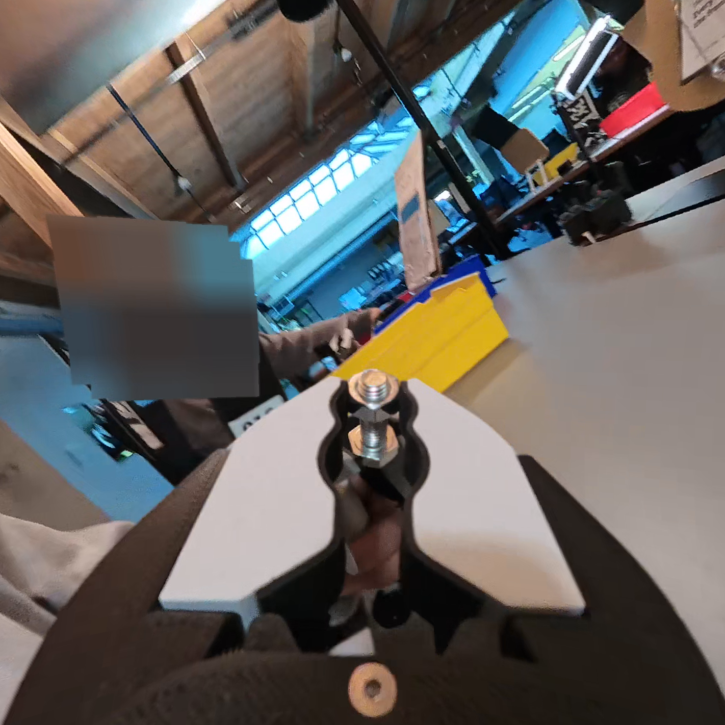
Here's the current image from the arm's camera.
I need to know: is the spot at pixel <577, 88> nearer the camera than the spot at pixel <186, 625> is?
no
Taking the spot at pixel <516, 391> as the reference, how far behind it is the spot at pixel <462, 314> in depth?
roughly 0.134m
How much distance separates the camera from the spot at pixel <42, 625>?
roughly 0.260m
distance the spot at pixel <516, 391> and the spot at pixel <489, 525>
roughly 0.382m
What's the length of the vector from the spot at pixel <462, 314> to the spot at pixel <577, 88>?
roughly 2.105m
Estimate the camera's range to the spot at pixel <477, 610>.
roughly 0.061m
